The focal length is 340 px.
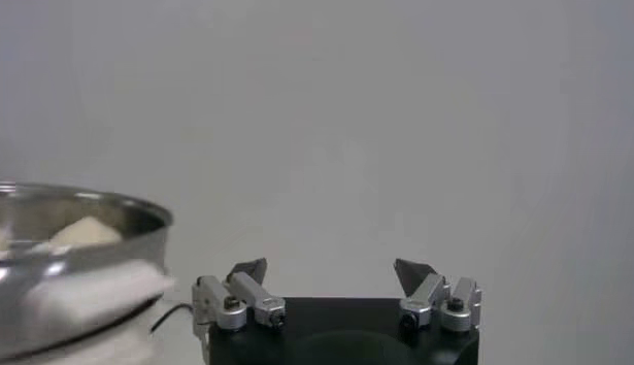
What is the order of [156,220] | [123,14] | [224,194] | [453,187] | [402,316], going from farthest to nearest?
[123,14] → [224,194] → [453,187] → [156,220] → [402,316]

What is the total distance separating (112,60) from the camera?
2.242 ft

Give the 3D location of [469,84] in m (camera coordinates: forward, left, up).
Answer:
(0.464, -0.209, 0.135)

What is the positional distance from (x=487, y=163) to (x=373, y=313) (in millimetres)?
379

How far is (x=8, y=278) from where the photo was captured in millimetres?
212

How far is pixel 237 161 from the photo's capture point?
22.76 inches

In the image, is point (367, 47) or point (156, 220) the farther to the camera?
point (367, 47)

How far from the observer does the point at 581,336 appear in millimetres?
430

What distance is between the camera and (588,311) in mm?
427

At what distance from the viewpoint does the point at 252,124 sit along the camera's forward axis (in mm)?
568

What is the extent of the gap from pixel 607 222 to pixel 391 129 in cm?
29.6

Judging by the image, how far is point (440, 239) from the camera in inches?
18.90

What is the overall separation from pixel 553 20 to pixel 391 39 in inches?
8.02

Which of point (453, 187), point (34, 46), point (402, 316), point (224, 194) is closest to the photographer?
point (402, 316)

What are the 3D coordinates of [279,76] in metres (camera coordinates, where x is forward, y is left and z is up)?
(0.549, 0.060, 0.171)

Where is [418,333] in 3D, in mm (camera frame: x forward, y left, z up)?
(143, -43, -64)

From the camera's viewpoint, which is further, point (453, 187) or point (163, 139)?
point (163, 139)

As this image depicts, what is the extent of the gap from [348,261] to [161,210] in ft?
0.91

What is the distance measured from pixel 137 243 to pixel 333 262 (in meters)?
0.31

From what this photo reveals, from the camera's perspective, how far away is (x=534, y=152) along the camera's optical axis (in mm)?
444

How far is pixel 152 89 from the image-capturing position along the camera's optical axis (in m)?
0.64

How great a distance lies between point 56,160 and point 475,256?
0.86 metres

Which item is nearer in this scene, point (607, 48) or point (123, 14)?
point (607, 48)
